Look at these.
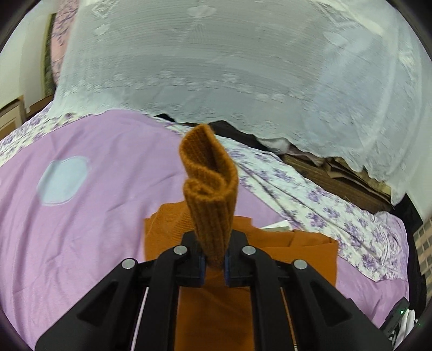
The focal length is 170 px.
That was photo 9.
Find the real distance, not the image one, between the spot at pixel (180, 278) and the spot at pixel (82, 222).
273 mm
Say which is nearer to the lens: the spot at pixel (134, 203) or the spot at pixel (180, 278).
The spot at pixel (180, 278)
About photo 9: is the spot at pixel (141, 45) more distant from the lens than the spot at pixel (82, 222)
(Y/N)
Y
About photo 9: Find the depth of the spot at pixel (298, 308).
46 mm
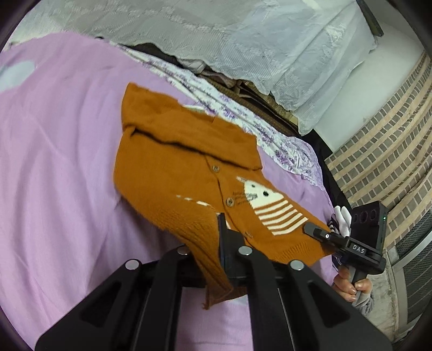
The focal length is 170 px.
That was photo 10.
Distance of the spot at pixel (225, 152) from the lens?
318 mm
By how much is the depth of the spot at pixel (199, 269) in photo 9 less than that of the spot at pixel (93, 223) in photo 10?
57 mm
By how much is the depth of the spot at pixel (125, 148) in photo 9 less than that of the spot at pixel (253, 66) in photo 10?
177 mm
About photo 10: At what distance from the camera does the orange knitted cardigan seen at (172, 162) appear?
231 mm
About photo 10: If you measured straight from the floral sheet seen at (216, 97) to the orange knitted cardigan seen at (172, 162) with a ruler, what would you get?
348 mm
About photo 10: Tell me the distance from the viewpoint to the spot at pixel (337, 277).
183 mm
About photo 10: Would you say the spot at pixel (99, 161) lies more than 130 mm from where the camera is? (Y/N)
Y
